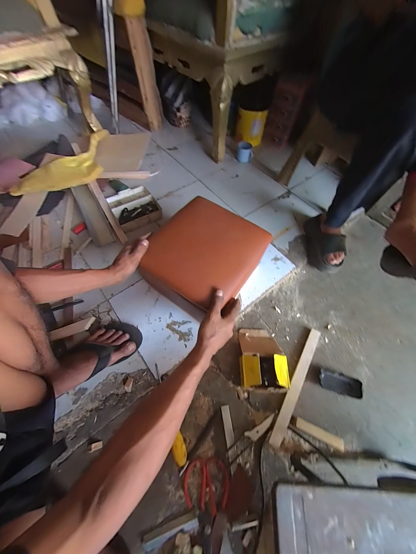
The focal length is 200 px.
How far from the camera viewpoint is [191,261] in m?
0.487

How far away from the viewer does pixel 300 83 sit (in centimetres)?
79.8

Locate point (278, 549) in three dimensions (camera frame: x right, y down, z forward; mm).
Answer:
(86, 334, 239)

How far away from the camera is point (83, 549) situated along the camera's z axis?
0.632ft

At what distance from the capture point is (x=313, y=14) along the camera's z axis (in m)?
0.860

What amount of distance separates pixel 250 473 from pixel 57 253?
850 mm

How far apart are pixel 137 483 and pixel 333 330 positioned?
613mm

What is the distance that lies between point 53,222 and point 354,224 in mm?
1205

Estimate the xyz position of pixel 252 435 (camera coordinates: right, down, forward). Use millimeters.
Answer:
(109, 385, 474)

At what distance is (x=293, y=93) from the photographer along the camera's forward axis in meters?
0.833

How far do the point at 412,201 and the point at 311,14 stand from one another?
1041mm

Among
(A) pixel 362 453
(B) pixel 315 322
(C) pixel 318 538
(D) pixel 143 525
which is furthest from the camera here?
(B) pixel 315 322

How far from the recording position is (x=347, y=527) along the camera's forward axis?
9.71 inches

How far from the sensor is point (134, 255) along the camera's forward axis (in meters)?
0.473

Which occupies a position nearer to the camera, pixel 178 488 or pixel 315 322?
pixel 178 488

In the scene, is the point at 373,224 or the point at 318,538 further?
the point at 373,224

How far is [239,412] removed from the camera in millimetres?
497

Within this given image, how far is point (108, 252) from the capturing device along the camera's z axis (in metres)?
0.680

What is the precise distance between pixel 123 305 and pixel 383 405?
781mm

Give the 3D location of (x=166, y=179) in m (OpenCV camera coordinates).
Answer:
(-0.197, -0.462, 0.926)

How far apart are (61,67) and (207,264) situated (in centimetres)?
91.7

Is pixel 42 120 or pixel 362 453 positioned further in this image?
pixel 42 120

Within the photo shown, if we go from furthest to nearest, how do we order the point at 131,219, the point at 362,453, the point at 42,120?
the point at 42,120, the point at 131,219, the point at 362,453
